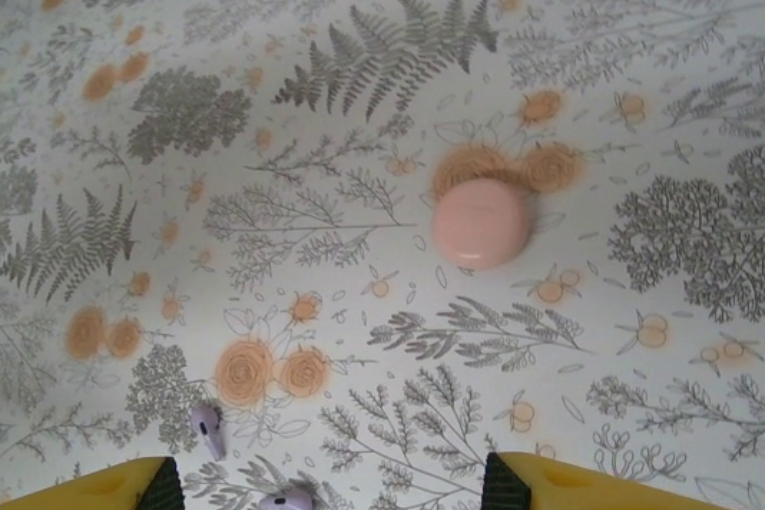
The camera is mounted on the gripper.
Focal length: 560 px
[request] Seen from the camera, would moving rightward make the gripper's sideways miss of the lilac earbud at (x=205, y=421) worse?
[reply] yes
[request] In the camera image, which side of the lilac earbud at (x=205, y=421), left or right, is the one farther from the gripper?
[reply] left
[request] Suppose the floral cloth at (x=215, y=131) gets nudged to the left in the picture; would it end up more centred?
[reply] no
